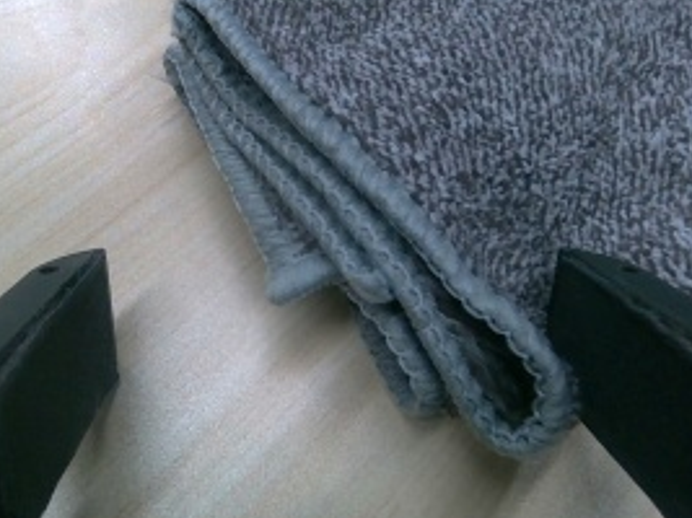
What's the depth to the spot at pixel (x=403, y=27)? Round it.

12 centimetres

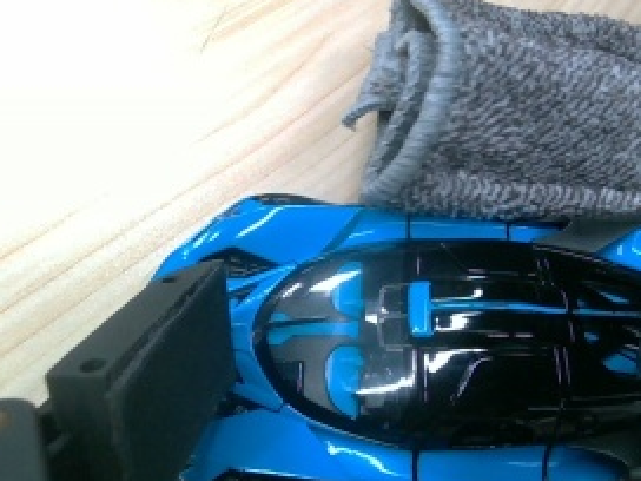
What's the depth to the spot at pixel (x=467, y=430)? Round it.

9 centimetres

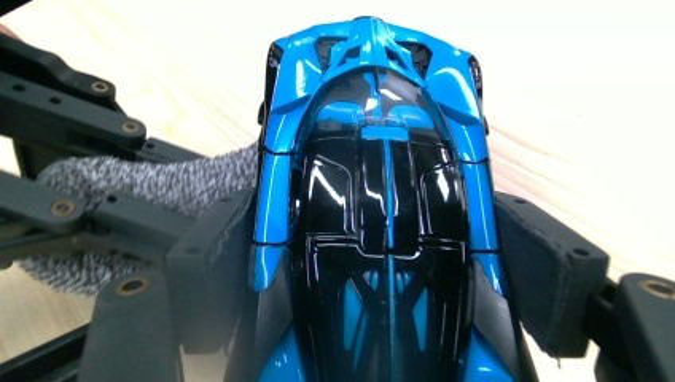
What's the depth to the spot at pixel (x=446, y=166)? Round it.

8 centimetres

